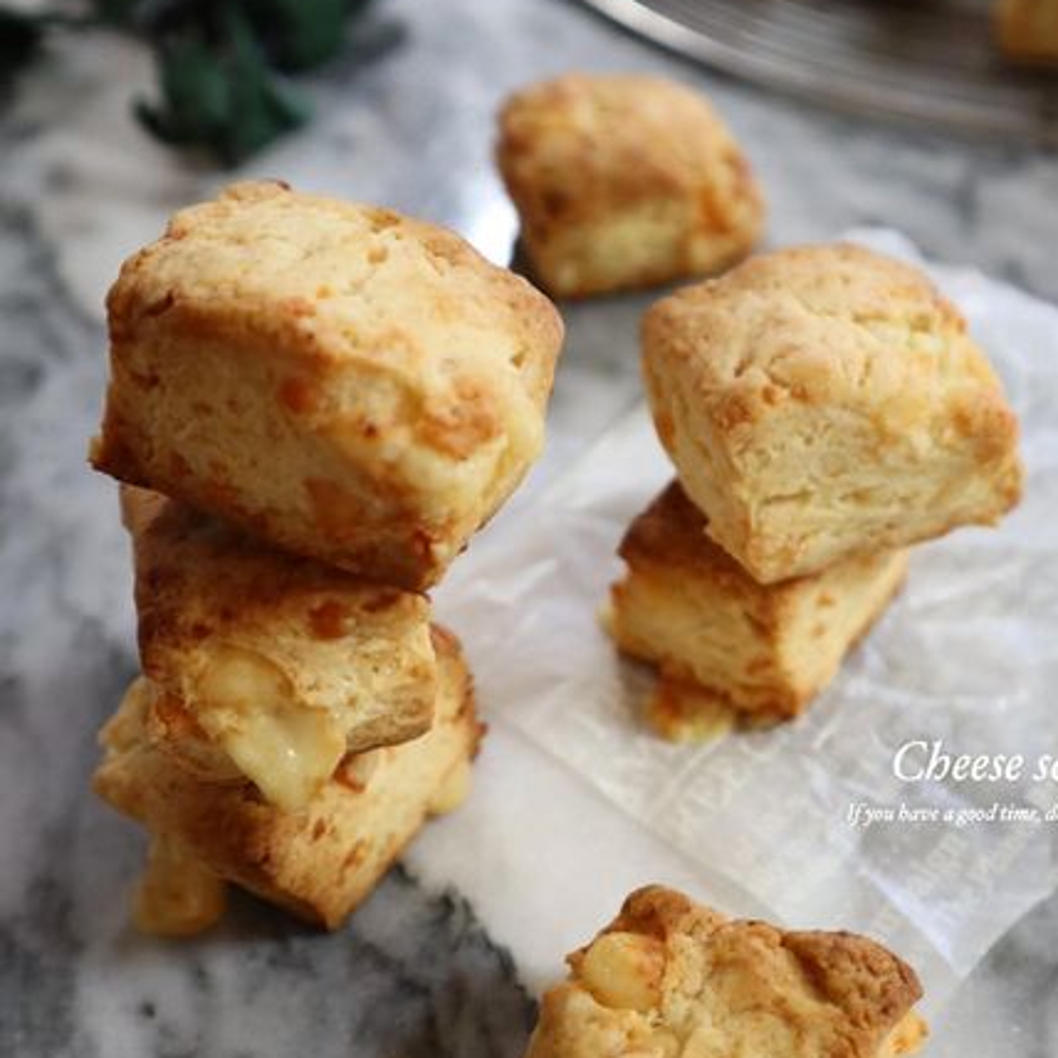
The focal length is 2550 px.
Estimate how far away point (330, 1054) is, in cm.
37.3
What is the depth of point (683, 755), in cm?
40.6
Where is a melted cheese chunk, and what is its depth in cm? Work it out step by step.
Pixel: (268, 727)
Edges: (211, 663), (320, 787)
Size in the image = sqrt((320 - 211)**2 + (787 - 663)**2) = 165 px
Actual size ~ 2.2 cm
Distance = focal length * actual size / size in the image = 2550 * 2.2 / 165 = 34.0 cm
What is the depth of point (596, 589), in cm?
43.1
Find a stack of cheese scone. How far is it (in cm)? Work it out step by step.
Pixel: (307, 532)
Edges: (263, 896), (344, 206)
Size in the image = sqrt((344 - 263)**2 + (896 - 206)**2) = 695 px
Actual size ~ 9.2 cm
Distance = focal length * actual size / size in the image = 2550 * 9.2 / 695 = 33.8 cm
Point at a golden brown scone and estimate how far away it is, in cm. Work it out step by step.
Pixel: (325, 376)
Edges: (112, 322), (542, 436)
Size in the image = sqrt((542 - 112)**2 + (436 - 322)**2) = 445 px
Actual size ~ 5.7 cm
Distance = focal length * actual size / size in the image = 2550 * 5.7 / 445 = 32.7 cm
